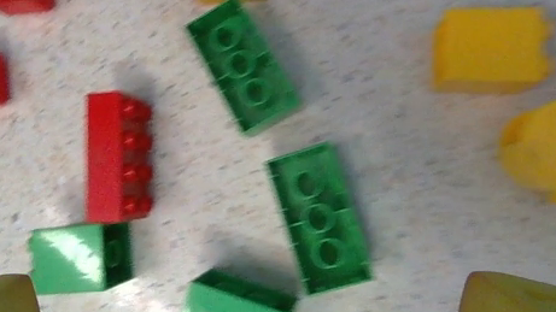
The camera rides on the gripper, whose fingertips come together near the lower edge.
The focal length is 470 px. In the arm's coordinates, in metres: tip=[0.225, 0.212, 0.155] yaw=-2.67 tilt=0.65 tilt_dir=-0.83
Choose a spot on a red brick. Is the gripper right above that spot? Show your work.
Red brick: at (118, 154)
Going straight down, the gripper lands at: (303, 242)
Gap right in the image: about -0.085 m
Gap up in the image: about 0.042 m
Image right, in the arm's axes = (cos(yaw), sin(yaw)) = (cos(-2.67), sin(-2.67)) = (-0.891, -0.454)
Image up, in the arm's axes = (-sin(yaw), cos(yaw)) = (0.454, -0.891)
Move = gap right * image right + gap up * image up = -0.085 * (-0.891, -0.454) + 0.042 * (0.454, -0.891) = (0.095, 0.001) m
Goal = tip + move = (0.225, 0.212) + (0.095, 0.001) = (0.320, 0.213) m
Distance to move = sqrt(0.095^2 + 0.001^2) = 0.095 m
Lined up (within 0.02 m)? 0.095 >= 0.02, so no
